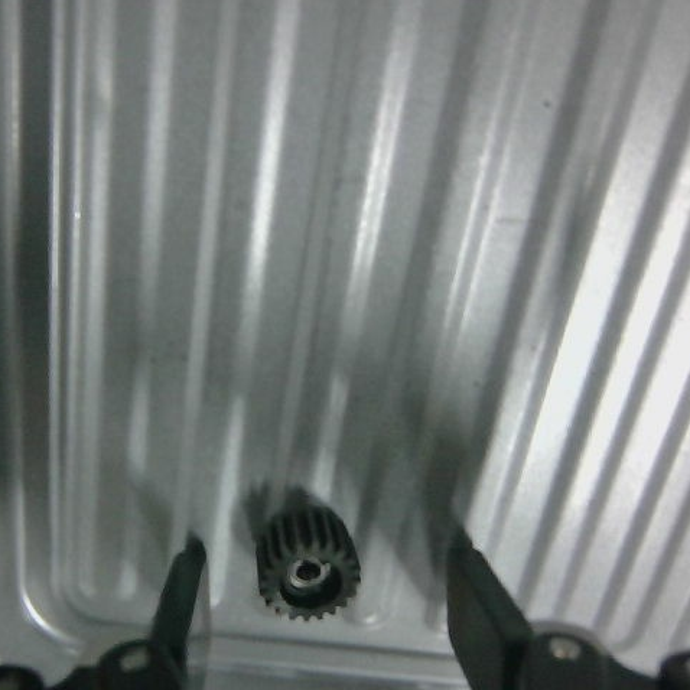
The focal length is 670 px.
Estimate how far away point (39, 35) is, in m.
0.113
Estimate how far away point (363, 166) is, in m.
0.121
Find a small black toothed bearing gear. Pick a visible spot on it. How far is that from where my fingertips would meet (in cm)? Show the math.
Where the fingertips would meet: pixel (326, 585), depth ≈ 16.0 cm
Small black toothed bearing gear: pixel (305, 552), depth ≈ 13.9 cm
Ahead = object depth - fingertip depth = 13.9 - 16.0 = -2.1 cm
Right of the fingertips ≈ -0.6 cm
Down from the fingertips ≈ -1.5 cm
Straight-line distance = sqrt(ahead^2 + right^2 + down^2) = sqrt((-2.1)^2 + (-0.6)^2 + (-1.5)^2) = 2.6 cm
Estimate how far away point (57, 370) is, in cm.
13.6
